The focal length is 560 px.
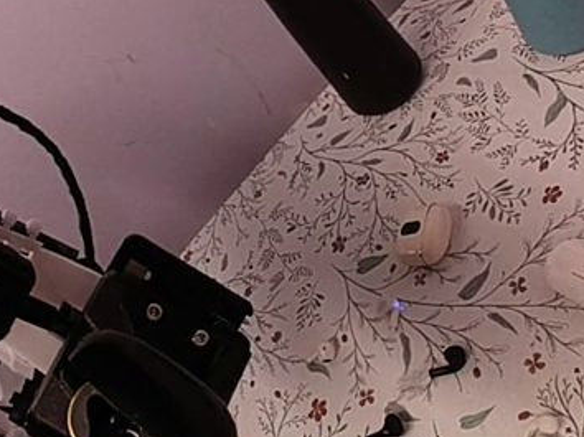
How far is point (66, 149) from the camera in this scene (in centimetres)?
68.5

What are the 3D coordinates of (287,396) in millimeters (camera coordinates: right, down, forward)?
(-5, 151, 462)

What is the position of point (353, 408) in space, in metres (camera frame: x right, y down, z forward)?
(0.046, 0.145, 0.411)

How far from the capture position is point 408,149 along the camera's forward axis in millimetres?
544

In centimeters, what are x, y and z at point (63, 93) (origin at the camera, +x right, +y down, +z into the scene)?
(-28.9, -15.4, 65.7)

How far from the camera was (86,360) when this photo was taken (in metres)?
0.13

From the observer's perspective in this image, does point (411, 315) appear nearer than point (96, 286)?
No

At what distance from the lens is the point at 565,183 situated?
1.297 feet

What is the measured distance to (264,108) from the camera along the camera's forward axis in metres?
0.78

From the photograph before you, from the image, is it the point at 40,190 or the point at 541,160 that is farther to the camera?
the point at 40,190

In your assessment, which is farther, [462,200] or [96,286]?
[462,200]

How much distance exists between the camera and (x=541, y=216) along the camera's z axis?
39.4 centimetres

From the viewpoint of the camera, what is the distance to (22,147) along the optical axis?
2.149 feet

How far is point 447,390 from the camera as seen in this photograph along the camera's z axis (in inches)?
14.50

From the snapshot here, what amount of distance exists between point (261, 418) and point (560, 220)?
29.5 centimetres

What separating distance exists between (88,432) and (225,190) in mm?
666

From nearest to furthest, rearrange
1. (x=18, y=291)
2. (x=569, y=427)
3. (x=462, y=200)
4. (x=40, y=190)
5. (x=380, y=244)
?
(x=18, y=291) < (x=569, y=427) < (x=462, y=200) < (x=380, y=244) < (x=40, y=190)

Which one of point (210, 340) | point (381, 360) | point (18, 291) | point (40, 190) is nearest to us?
point (18, 291)

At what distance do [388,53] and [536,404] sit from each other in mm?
383

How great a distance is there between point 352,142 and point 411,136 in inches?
3.26

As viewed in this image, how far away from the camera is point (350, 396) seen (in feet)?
1.38

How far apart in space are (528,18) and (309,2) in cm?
20.8

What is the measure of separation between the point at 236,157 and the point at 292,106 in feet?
0.36
